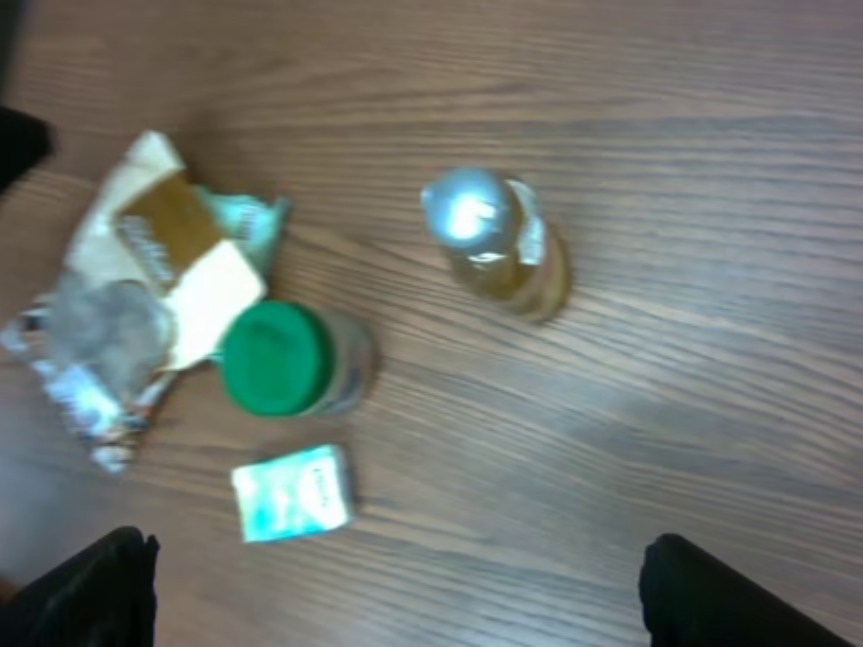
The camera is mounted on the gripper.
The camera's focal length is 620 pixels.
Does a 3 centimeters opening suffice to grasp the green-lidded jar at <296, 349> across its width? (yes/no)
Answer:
no
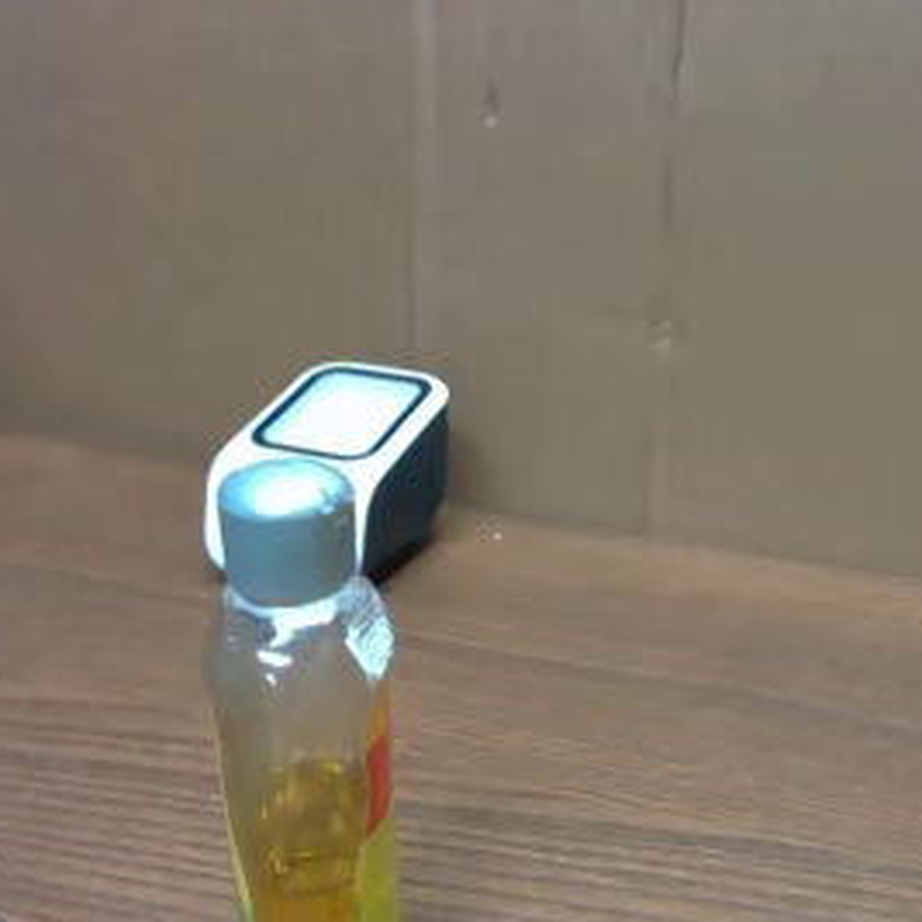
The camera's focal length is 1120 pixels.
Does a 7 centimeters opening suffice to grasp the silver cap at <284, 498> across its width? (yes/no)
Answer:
yes
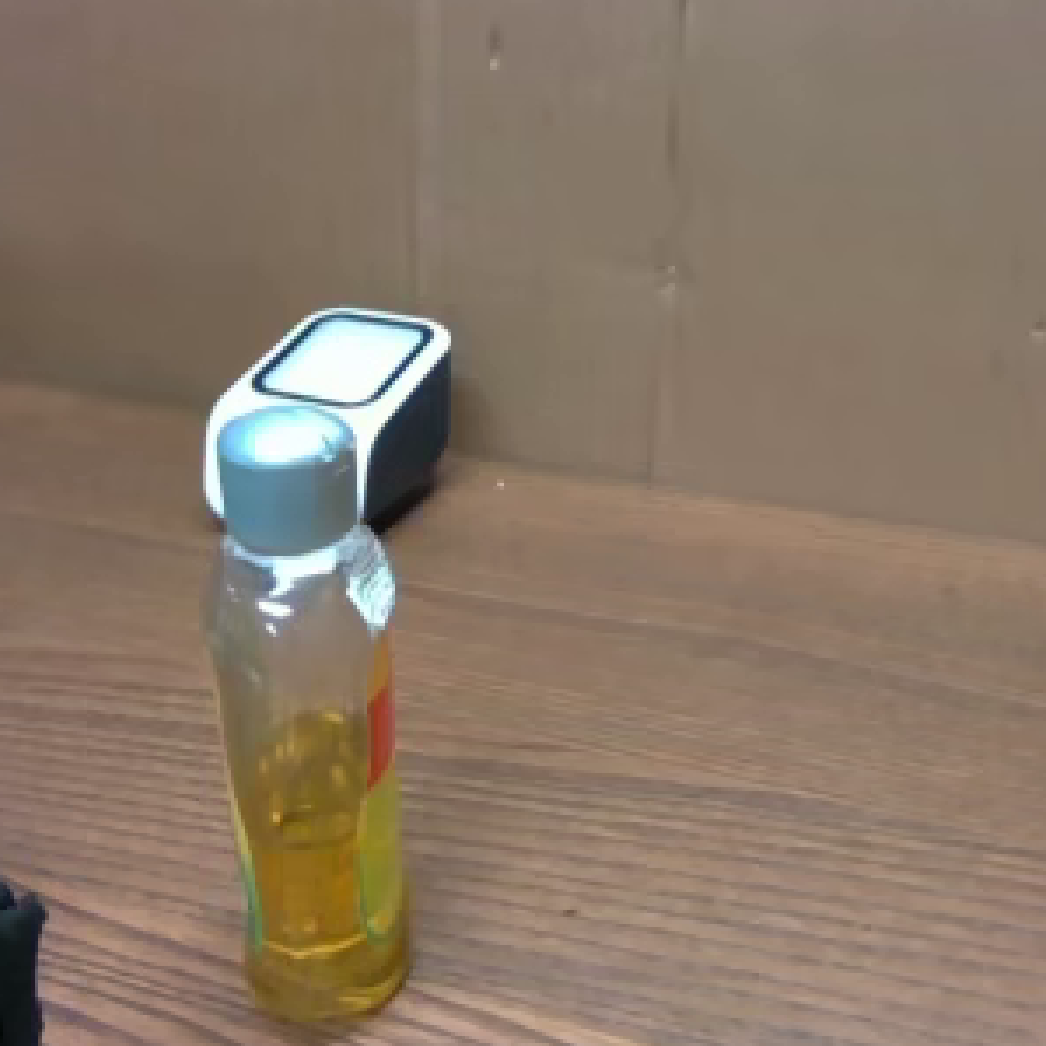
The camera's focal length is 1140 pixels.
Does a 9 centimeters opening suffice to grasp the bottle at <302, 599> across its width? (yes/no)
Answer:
yes
